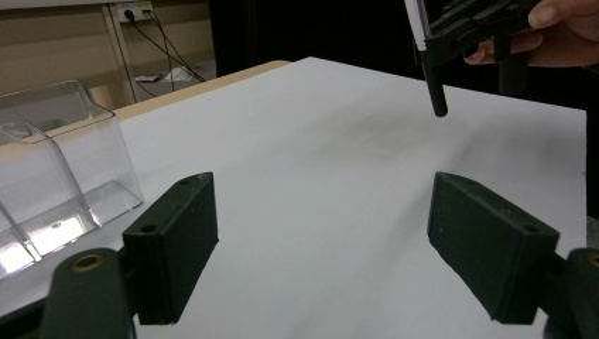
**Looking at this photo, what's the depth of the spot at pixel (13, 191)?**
I'd say 192 mm.

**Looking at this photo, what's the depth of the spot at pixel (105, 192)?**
I'd say 244 mm.

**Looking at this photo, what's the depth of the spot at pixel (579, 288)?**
I'd say 55 mm.

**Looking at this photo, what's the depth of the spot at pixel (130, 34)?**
I'd say 1529 mm.

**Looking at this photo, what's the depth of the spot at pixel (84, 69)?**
I'd say 1463 mm.

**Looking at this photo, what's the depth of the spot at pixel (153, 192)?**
I'd say 289 mm.

